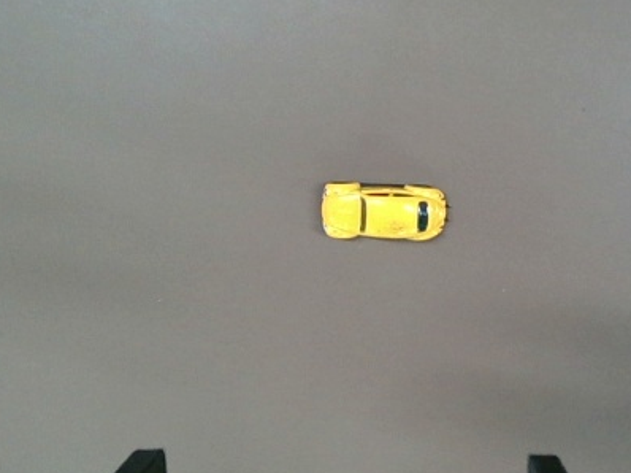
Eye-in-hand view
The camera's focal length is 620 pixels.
Input: I'm curious how long the yellow beetle car is.
(A) 5.4cm (B) 1.4cm (C) 2.8cm (D) 10.4cm
Output: (D) 10.4cm
